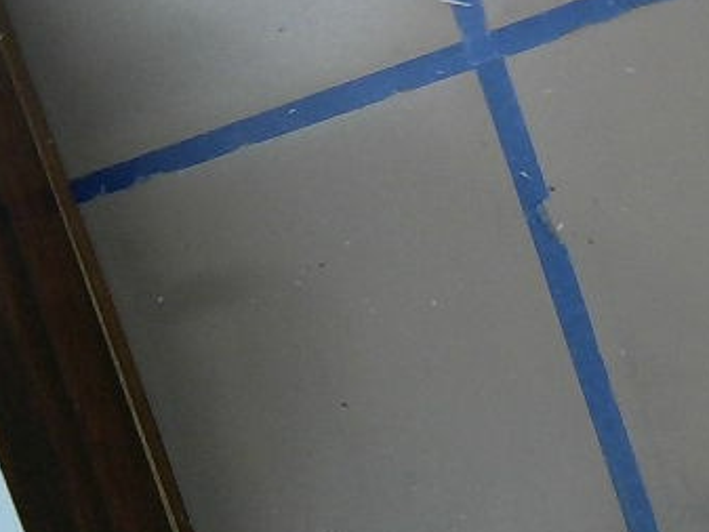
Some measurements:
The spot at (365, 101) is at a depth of 33.7 cm.
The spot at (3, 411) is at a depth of 28.6 cm.
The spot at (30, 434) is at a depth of 29.8 cm.
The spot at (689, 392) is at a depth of 33.5 cm.
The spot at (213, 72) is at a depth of 34.5 cm.
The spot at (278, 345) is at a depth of 36.1 cm.
